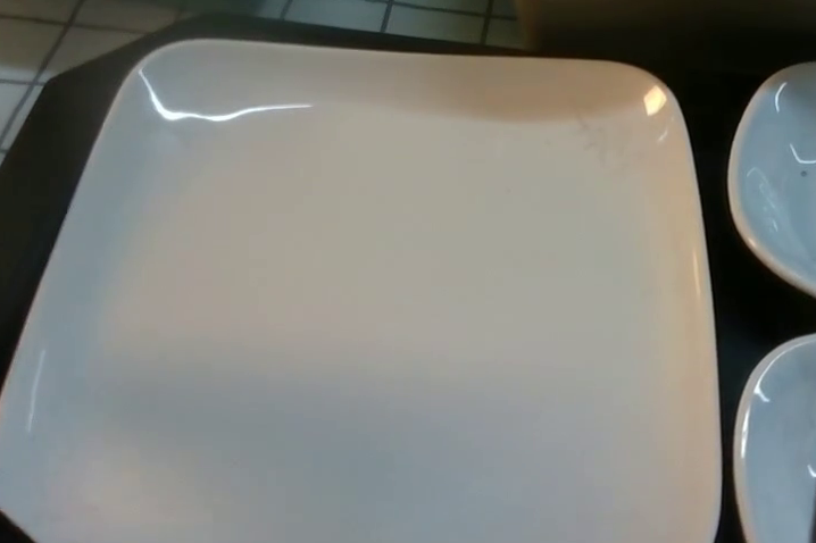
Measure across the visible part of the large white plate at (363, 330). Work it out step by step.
Physical size ≈ 24.0 cm
Opposite edges: (24, 326), (712, 326)
Size in the image = 712 - 24 = 688 px
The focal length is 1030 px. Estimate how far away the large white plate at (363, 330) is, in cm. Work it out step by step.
Distance from the camera = focal length · physical size / size in the image = 1030 · 24.0 / 688 = 35.9 cm
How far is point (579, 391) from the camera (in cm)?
37.0
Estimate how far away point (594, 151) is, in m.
0.44
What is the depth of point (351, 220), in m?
0.41
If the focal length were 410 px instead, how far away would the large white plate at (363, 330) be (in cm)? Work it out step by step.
Distance from the camera = focal length · physical size / size in the image = 410 · 24.0 / 688 = 14.3 cm
